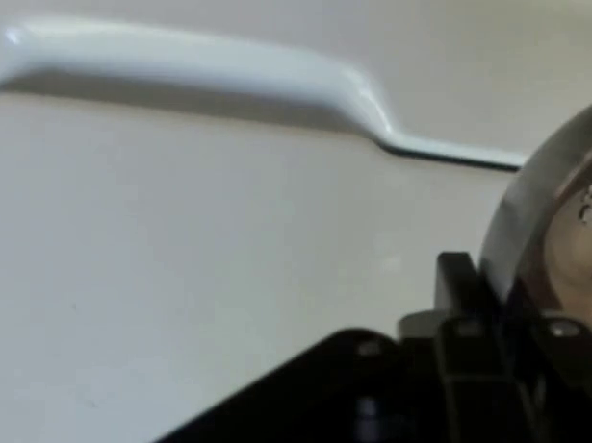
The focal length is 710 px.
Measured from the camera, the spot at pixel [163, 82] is 0.282 meters away.
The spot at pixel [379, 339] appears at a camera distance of 0.122 meters.
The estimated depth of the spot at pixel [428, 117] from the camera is 0.275 meters.
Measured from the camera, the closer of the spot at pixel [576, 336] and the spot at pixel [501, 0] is the spot at pixel [576, 336].
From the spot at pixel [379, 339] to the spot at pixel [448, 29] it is 0.181 meters.
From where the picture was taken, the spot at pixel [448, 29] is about 0.270 meters away.
